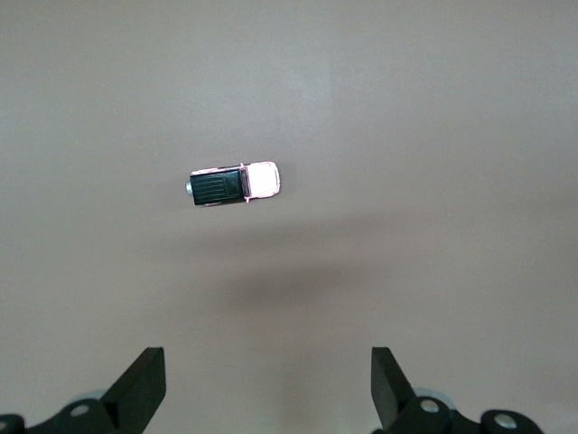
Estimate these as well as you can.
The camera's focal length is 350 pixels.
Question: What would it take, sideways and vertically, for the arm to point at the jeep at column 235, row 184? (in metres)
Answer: left: 0.070, up: 0.084

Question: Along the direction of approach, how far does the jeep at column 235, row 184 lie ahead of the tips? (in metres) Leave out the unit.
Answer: 0.339

